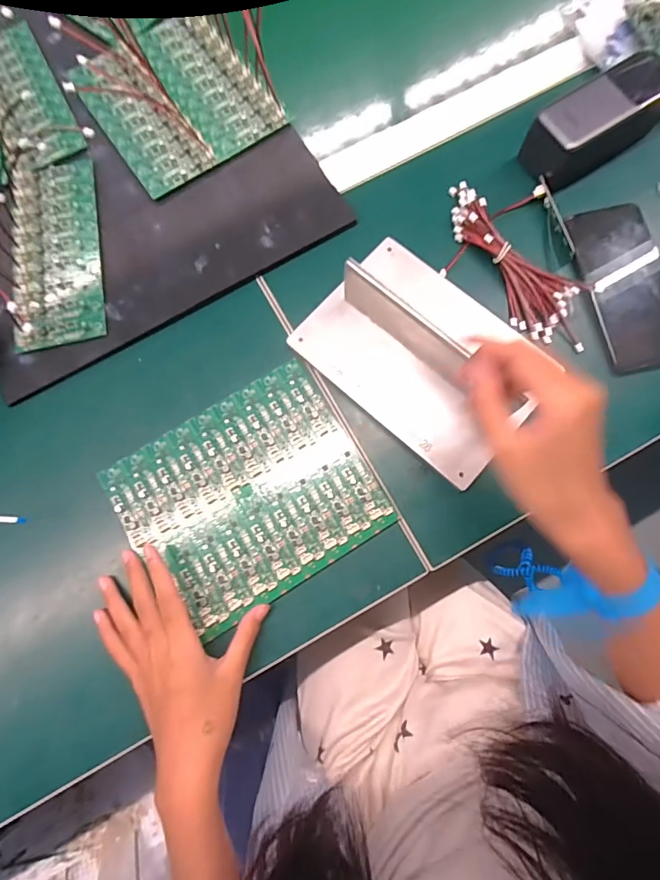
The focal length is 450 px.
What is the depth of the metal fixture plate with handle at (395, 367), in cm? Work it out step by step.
Edge pixels: (309, 314), (488, 464)
Physical span ≈ 19.4 cm
Span in the image = √((488 - 309)² + (464 - 314)²) = 234 px
Depth = focal length × physical span / span in the image = 450 × 19.4 / 234 = 37.3 cm
